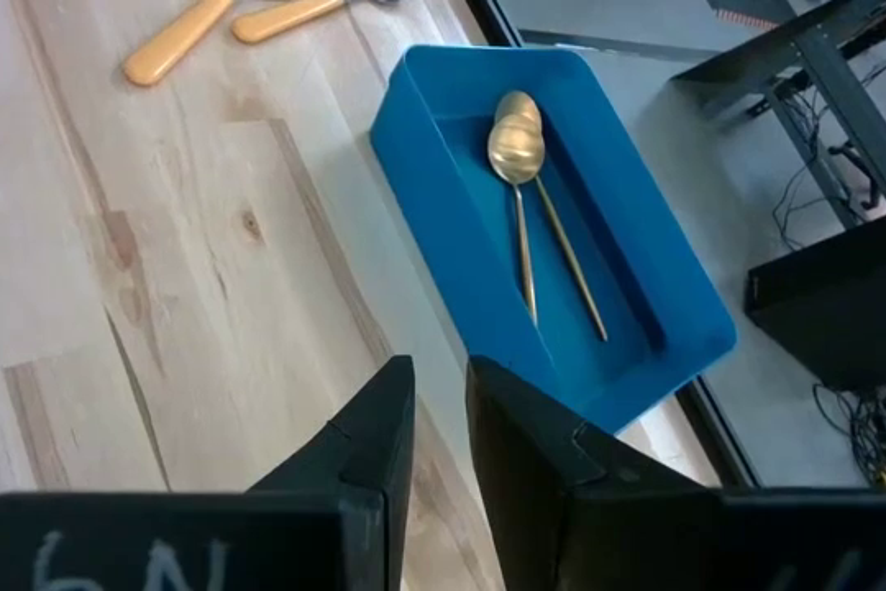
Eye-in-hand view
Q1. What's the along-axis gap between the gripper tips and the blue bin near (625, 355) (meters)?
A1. 0.269m

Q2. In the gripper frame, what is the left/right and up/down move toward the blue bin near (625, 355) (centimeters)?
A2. 16.1cm right, 13.4cm down

